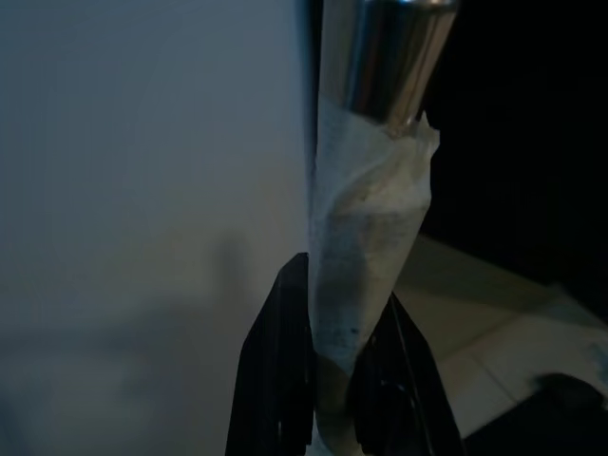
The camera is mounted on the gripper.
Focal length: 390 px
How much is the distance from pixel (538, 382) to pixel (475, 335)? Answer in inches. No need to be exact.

6 in

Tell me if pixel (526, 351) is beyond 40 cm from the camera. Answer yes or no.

yes

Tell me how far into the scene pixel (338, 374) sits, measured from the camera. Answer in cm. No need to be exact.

7 cm

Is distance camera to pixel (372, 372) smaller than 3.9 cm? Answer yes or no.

no

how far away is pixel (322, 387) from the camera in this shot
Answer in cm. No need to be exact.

7 cm

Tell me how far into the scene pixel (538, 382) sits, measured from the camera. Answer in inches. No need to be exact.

32 in

